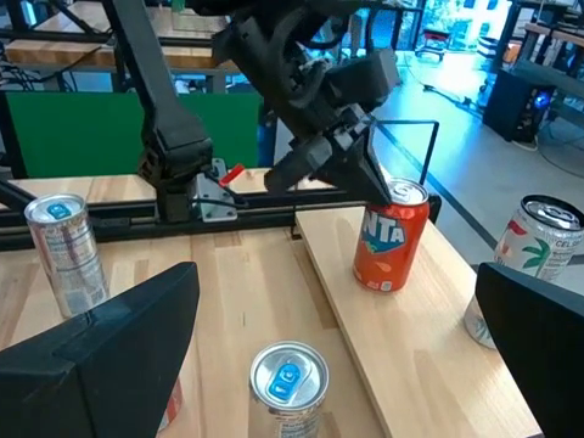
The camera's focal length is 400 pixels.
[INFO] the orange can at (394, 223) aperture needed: 62 millimetres
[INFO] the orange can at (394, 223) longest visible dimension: 129 millimetres
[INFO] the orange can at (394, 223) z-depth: 401 millimetres
